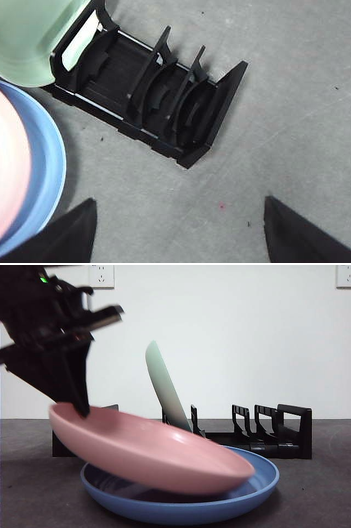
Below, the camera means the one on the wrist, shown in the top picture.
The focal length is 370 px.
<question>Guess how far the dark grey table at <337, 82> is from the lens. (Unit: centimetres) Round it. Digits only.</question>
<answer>54</answer>
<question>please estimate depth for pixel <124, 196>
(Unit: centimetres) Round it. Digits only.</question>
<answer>40</answer>
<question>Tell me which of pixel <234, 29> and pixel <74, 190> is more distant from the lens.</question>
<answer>pixel <234, 29></answer>
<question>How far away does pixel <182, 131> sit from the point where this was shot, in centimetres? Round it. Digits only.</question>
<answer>42</answer>
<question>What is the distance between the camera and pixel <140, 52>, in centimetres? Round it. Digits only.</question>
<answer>46</answer>
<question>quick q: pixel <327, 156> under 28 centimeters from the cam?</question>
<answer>No</answer>
